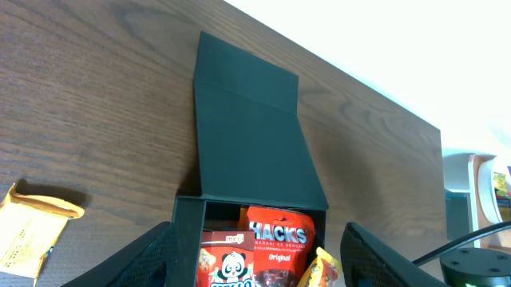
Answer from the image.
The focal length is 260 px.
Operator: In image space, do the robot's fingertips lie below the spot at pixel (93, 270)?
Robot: No.
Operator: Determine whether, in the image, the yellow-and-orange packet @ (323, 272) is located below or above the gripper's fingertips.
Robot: In the image, the yellow-and-orange packet @ (323, 272) is below the gripper's fingertips.
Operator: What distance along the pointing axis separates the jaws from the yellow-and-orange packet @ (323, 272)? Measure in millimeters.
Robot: The yellow-and-orange packet @ (323, 272): 151 mm.
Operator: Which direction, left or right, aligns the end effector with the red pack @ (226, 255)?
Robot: I'd say left.
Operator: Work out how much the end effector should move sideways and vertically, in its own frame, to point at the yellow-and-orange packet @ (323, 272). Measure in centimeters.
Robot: The gripper should go 8.4 cm right and 21.7 cm down.
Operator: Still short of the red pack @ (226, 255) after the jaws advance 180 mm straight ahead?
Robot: No.
